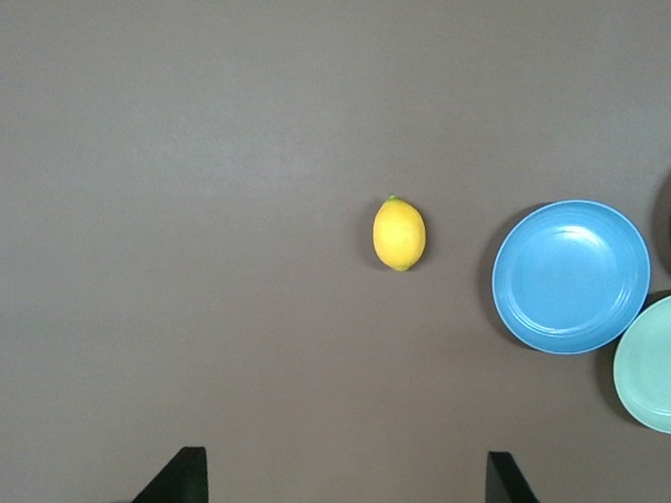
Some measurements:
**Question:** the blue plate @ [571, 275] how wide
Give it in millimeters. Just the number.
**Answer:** 196

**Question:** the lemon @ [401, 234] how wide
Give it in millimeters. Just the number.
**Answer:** 73

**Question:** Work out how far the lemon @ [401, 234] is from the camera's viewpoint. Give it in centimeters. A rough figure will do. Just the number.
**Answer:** 56

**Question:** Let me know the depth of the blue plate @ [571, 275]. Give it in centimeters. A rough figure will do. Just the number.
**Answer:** 61

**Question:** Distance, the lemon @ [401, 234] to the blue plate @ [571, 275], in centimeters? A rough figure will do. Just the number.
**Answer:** 23

